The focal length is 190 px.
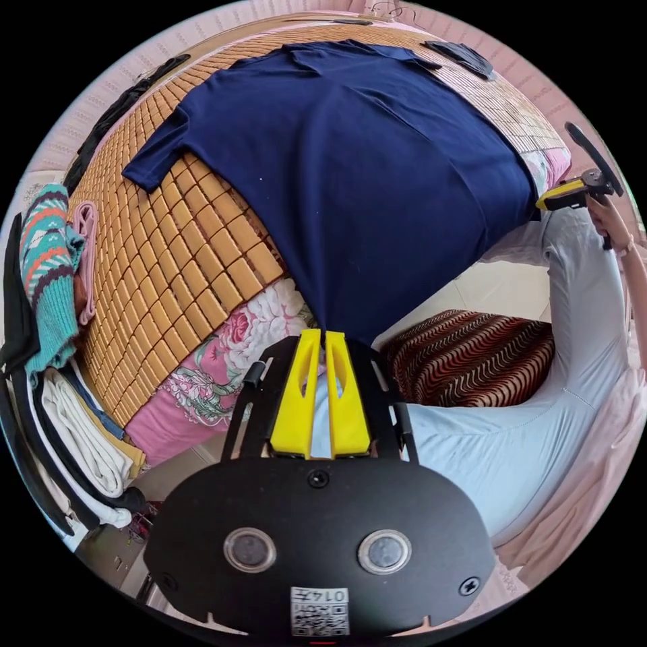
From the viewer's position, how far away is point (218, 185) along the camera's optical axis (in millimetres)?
157

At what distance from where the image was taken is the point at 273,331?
0.185 metres

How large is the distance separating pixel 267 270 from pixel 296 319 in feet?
0.181

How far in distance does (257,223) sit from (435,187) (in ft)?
0.655

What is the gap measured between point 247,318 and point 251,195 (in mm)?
129

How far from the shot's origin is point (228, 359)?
0.627ft

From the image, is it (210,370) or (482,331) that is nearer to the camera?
(210,370)

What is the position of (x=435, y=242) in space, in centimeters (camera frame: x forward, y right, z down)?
(17.4, 12.0, -9.5)

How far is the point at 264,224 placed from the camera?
0.163 meters

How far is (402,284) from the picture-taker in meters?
0.188

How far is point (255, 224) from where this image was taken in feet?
0.545

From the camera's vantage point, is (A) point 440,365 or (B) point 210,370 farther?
(A) point 440,365

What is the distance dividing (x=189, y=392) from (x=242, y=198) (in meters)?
0.239

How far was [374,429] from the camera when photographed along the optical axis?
6.5 cm

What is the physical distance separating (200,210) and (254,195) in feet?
0.224

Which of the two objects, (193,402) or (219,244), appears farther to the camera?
(193,402)

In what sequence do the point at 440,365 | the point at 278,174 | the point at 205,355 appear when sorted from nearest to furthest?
the point at 278,174 < the point at 205,355 < the point at 440,365

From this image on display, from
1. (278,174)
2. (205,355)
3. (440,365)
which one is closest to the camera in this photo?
(278,174)

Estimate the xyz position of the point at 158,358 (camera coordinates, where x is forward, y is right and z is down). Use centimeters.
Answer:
(18.7, -21.7, 3.7)

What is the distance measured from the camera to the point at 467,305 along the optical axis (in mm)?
722

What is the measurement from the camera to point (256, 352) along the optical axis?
18.9cm

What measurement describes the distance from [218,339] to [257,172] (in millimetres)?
188

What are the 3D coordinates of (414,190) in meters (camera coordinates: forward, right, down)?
(0.157, 0.096, -0.150)
